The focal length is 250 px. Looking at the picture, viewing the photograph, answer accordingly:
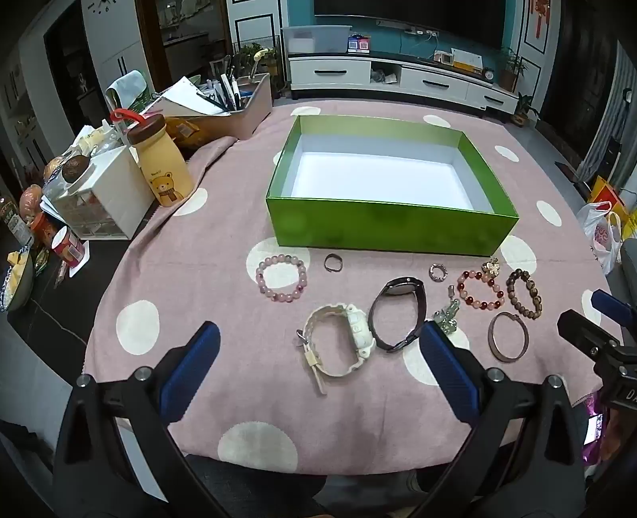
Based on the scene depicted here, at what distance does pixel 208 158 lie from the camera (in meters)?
0.374

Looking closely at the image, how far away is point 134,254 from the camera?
0.855 feet

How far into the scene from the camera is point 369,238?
0.834 feet

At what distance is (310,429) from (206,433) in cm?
9.6

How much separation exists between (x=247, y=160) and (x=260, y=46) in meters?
1.792

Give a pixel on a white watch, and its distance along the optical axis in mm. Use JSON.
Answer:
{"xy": [339, 343], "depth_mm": 215}

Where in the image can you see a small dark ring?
[333, 263]

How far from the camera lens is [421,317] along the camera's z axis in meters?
0.218

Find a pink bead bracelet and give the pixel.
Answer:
[282, 279]

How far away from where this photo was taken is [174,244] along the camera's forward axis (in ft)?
0.941

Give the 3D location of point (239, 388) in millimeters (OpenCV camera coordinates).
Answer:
(-71, 117, 191)

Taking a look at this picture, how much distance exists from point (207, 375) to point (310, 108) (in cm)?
56.8

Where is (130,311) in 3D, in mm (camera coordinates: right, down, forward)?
(-230, 66, 230)

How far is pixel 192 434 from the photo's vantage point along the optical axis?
161 millimetres

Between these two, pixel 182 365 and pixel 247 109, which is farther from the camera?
pixel 247 109

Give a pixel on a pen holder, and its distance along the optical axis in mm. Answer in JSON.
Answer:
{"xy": [243, 107], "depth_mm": 408}

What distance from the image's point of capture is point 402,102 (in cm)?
159.8

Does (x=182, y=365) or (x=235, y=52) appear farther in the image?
(x=235, y=52)

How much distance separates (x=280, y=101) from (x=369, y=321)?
6.284 ft

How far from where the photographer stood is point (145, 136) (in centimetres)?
23.6

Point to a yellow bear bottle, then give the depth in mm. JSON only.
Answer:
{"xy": [163, 167], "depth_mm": 283}

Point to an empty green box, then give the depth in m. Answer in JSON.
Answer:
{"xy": [391, 223], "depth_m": 0.232}

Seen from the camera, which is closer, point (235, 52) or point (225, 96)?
point (225, 96)
